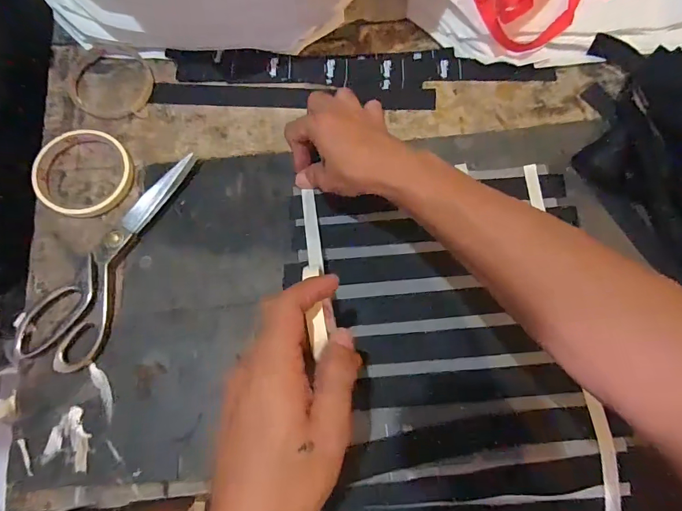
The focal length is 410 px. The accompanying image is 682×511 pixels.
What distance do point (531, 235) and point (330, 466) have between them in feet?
0.580

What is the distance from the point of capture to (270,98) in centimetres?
43.9

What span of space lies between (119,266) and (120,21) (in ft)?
0.839

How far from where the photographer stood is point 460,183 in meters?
0.297

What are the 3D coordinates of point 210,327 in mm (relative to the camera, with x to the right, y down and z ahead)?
(-119, 65, 380)

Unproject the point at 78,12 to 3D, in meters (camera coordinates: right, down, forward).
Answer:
(-0.273, -0.253, 0.419)

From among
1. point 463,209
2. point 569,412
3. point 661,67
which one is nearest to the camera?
point 463,209

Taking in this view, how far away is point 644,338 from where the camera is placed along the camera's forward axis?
0.729ft

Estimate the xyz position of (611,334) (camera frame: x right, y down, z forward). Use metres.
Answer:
(0.151, 0.043, 0.231)

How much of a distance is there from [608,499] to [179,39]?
59.0cm

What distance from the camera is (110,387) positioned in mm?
364

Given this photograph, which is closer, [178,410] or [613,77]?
[178,410]

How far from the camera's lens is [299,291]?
0.244m

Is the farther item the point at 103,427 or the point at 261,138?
the point at 261,138

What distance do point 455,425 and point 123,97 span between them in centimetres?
46.1

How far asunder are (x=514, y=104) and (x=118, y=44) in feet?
1.412

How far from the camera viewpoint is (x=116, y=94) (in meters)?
0.434

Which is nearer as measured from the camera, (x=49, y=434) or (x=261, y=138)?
(x=49, y=434)

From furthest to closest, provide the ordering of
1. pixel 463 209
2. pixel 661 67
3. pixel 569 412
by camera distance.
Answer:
pixel 661 67
pixel 569 412
pixel 463 209

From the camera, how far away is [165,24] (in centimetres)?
42.8

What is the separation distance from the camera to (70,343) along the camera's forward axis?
0.366 m

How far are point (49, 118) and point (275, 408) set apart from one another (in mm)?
406

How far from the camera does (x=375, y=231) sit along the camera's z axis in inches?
15.95
